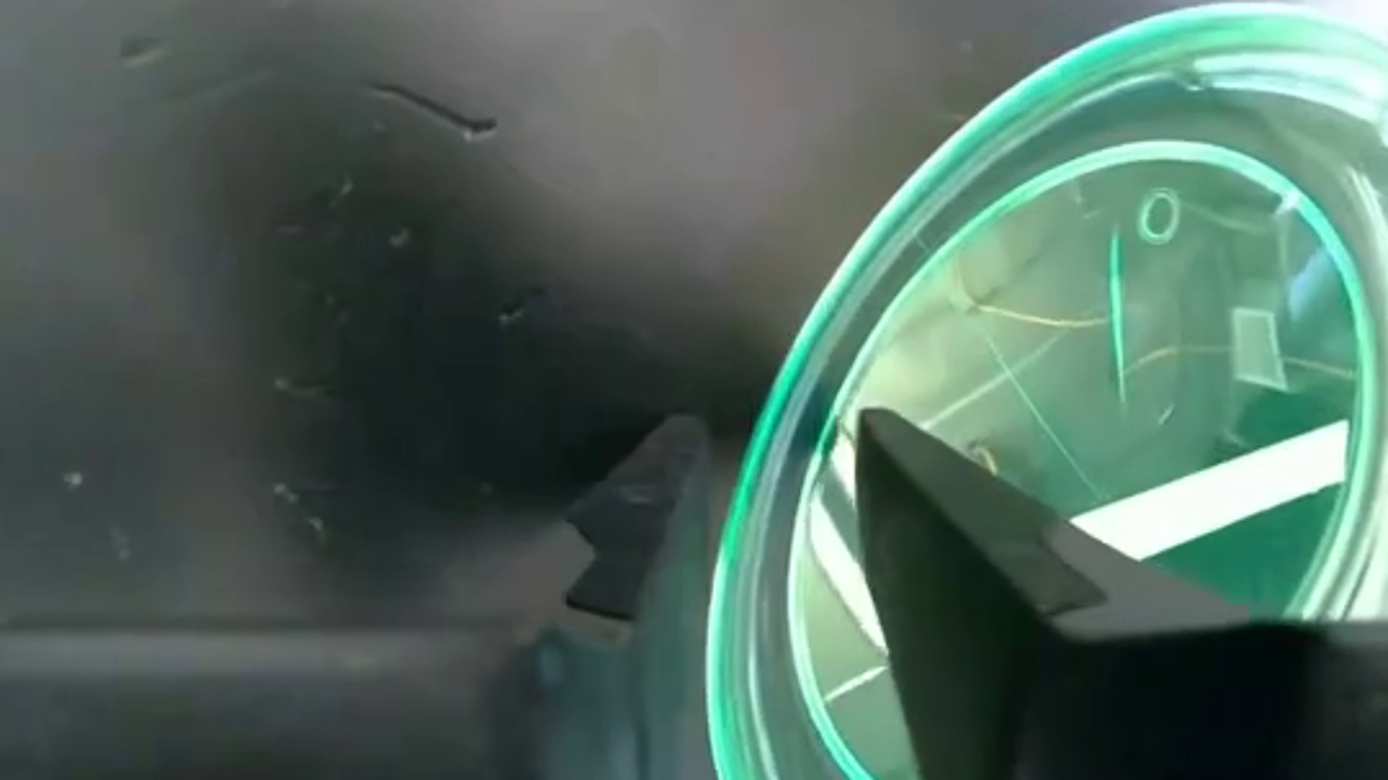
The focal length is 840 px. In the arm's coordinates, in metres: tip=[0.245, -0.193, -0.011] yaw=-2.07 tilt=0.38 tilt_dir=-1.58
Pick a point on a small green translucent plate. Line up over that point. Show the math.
Small green translucent plate: pixel (1154, 328)
Spot straight below the gripper: (767, 465)
Offset right in the picture ≈ 0.063 m
Offset up in the picture ≈ 0.015 m
Picture right, in the arm's axes = (cos(yaw), sin(yaw)) = (cos(-2.07), sin(-2.07)) = (-0.479, -0.878)
Picture up, in the arm's axes = (-sin(yaw), cos(yaw)) = (0.878, -0.479)
Move = offset right × picture right + offset up × picture up = 0.063 × (-0.479, -0.878) + 0.015 × (0.878, -0.479) = (-0.017, -0.062) m
Goal = tip + move = (0.245, -0.193) + (-0.017, -0.062) = (0.228, -0.255) m
Length of the move = √((-0.017)² + (-0.062)²) = 0.064 m
Already lined up (within 0.02 m)? 0.064 ≥ 0.02, so no
